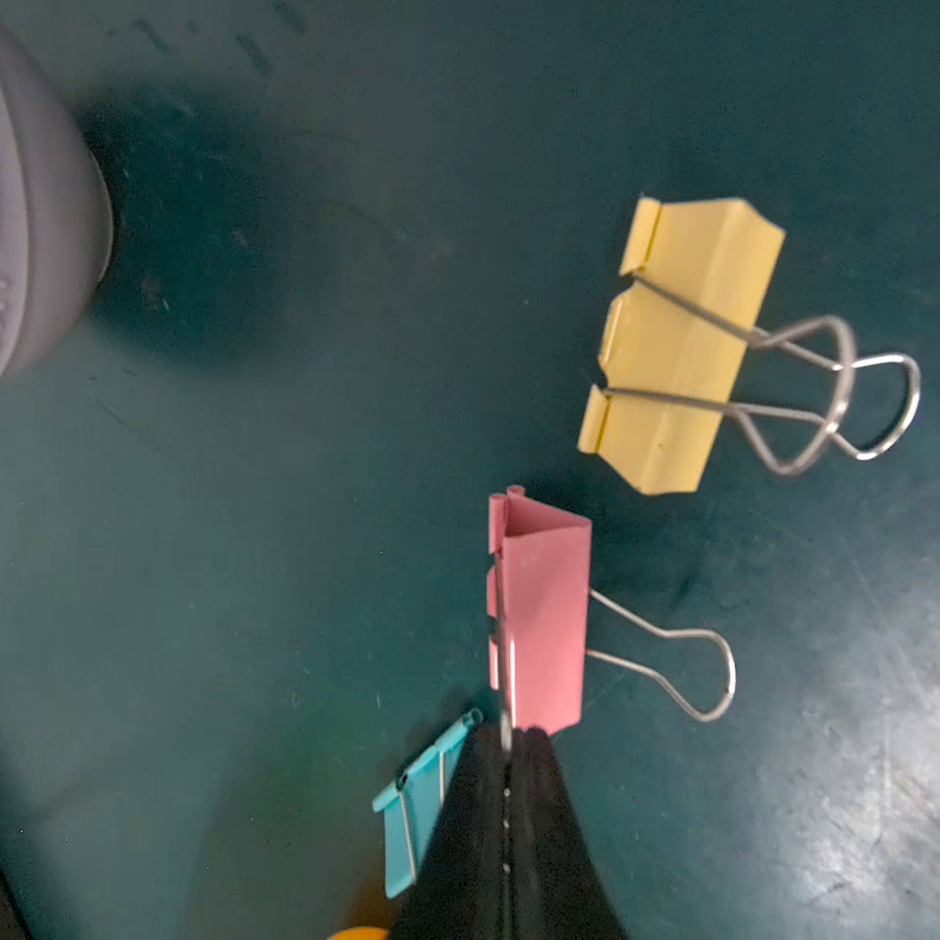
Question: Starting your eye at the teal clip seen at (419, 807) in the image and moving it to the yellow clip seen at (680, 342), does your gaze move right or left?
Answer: right

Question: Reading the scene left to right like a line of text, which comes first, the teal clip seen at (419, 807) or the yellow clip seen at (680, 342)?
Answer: the teal clip

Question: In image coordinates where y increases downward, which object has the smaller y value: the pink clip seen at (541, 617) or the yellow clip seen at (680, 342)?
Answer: the yellow clip

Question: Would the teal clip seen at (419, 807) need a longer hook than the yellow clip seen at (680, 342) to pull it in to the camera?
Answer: yes

